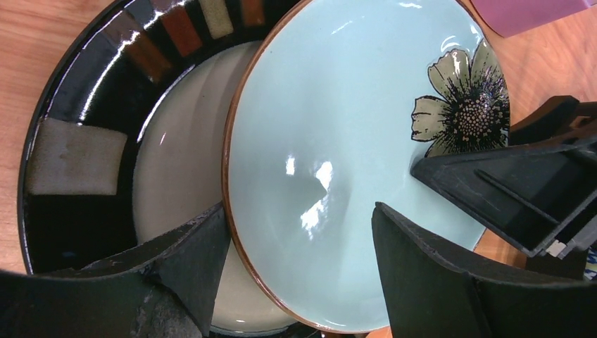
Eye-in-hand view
The lateral correction needed for the dark plate at (150, 38) is to the left.
Along the gripper's pointing direction, the dark plate at (150, 38) lies ahead of the fingertips by 1.3 in.
